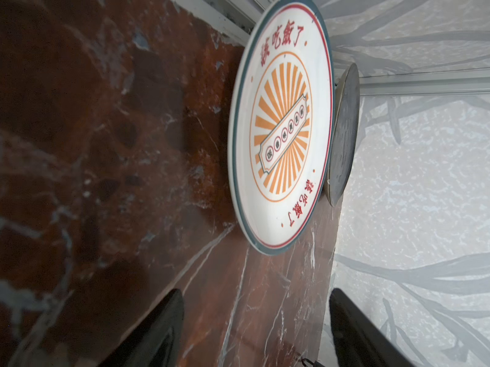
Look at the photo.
[INFO] fingertips to the round white green-emblem plate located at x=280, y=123 along approach axis: 102 mm
[INFO] finger alignment to the round white green-emblem plate: right by 19 mm, then up by 54 mm
